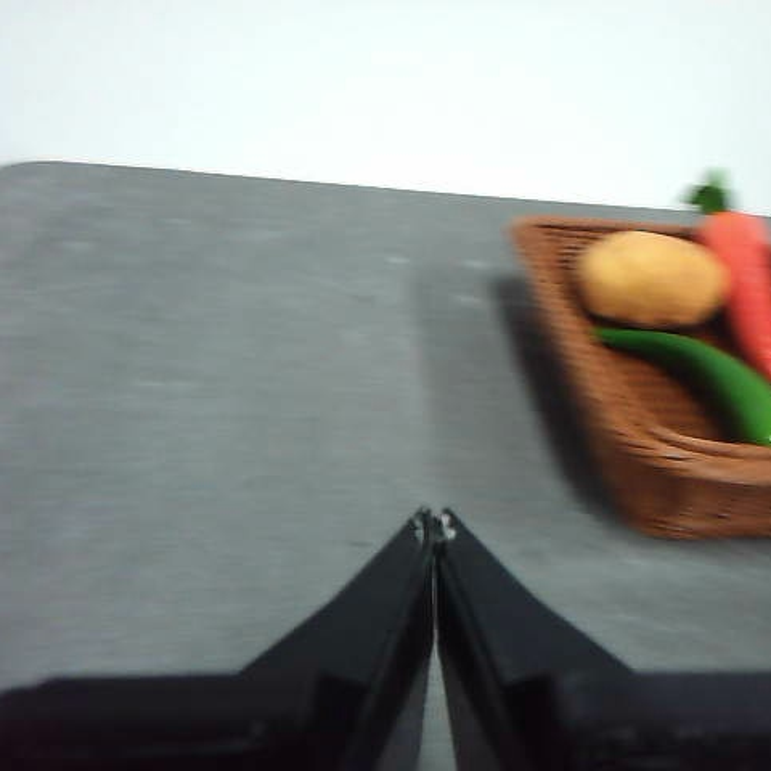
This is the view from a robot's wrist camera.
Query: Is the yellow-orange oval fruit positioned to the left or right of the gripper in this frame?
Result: Right
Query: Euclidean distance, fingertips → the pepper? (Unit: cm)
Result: Approximately 29 centimeters
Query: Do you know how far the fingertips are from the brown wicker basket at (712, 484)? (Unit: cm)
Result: Approximately 18 centimeters
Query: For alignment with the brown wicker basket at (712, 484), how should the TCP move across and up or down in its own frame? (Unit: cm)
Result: 11 centimeters right; 6 centimeters down
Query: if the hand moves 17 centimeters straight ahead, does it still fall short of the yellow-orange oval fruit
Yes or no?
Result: Yes
